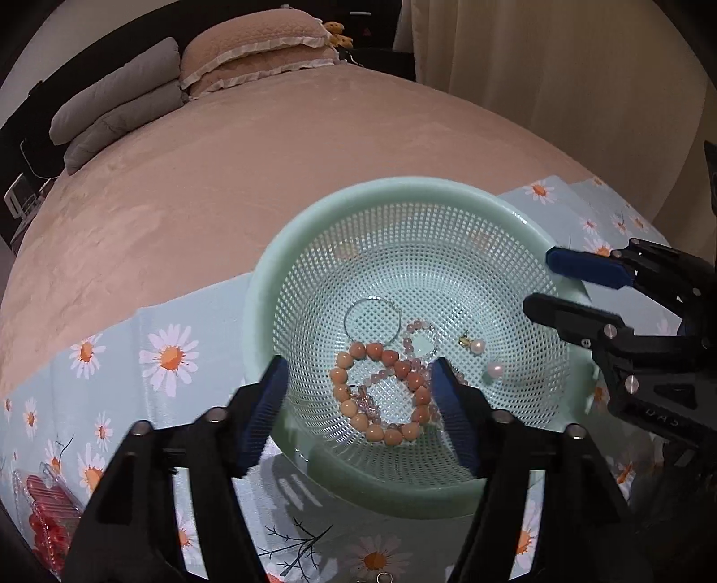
How far does the camera sit from the surface at (213, 138)?
Relative to the camera, the surface at (213, 138) sits at a depth of 43.3 cm.

The daisy cloth at (170, 359) — depth?
The range from the camera to the daisy cloth at (170, 359) is 18.2 cm.

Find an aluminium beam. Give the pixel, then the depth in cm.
No aluminium beam in view, so I can't say.

